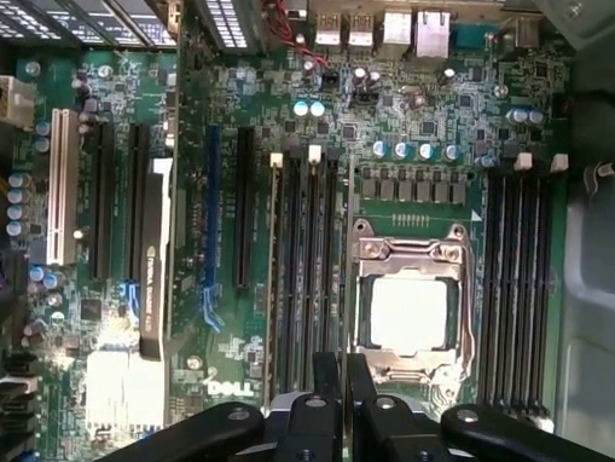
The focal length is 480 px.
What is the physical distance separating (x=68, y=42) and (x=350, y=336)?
9.05 inches

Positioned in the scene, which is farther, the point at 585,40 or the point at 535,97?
the point at 535,97

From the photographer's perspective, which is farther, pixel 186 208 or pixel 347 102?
pixel 347 102

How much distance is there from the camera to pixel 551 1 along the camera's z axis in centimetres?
21.3

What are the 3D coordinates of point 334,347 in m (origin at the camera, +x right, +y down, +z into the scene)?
(0.015, 0.067, 0.274)

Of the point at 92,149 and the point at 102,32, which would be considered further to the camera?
the point at 92,149

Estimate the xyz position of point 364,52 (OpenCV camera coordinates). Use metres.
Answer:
(0.032, -0.102, 0.269)

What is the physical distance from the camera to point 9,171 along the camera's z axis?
26.8 cm

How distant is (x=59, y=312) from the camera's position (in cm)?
27.4

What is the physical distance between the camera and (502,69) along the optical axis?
274 mm

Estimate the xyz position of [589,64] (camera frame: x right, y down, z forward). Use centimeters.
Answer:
(15.2, -9.0, 25.4)

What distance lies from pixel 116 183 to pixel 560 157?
0.248 m

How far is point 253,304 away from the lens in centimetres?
27.6

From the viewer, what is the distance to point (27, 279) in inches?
10.56

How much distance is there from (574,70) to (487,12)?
6.8cm

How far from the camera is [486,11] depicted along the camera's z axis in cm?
24.3

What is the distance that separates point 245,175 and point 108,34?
10.5 centimetres

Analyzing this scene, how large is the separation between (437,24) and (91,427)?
0.965 feet

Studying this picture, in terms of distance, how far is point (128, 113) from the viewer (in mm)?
271

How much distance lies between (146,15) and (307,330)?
18.4 cm

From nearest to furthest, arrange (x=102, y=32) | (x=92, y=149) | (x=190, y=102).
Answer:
1. (x=190, y=102)
2. (x=102, y=32)
3. (x=92, y=149)

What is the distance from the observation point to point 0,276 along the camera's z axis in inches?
9.39

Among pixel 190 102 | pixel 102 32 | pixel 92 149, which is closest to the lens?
pixel 190 102
